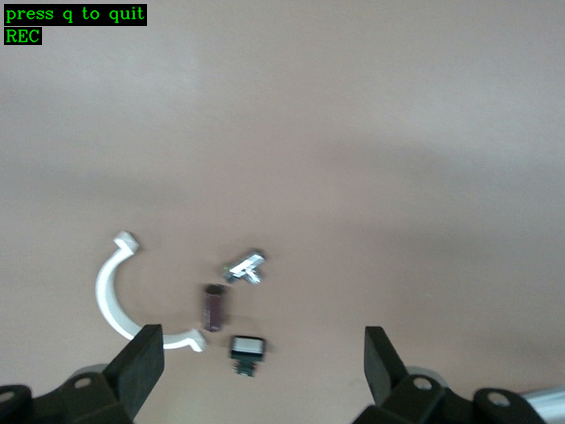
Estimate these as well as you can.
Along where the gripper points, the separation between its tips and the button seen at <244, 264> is 29.5 cm.
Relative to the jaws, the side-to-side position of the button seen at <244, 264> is 4.4 cm left.
